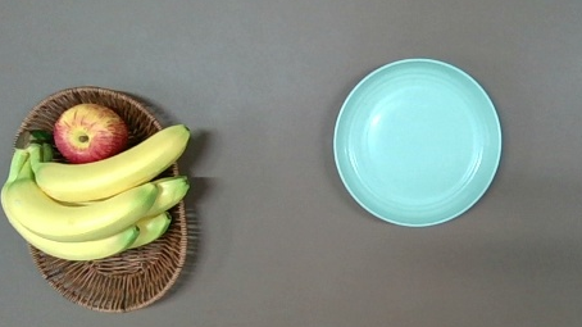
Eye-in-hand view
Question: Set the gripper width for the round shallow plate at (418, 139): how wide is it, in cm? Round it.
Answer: 20 cm.

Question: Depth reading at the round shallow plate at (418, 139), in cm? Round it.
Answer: 61 cm.

